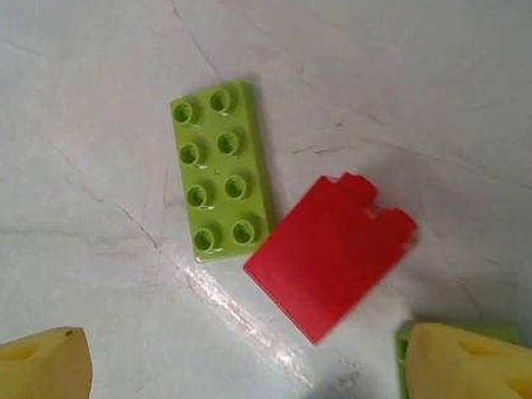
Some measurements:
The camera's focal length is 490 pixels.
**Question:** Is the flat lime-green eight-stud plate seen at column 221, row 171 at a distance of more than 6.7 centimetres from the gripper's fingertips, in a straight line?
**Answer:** Yes

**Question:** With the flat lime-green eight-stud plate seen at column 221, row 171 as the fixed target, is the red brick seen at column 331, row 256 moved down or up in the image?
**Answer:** Up

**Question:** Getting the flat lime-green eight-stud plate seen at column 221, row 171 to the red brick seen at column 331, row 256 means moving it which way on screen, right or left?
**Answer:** Right

